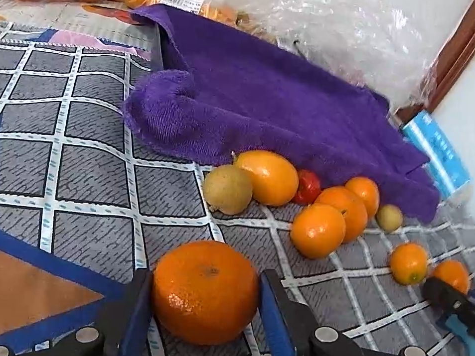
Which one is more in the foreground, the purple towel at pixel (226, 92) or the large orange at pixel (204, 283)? large orange
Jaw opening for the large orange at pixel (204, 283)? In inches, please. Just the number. 1.5
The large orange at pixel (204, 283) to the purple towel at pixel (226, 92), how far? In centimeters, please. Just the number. 19.9
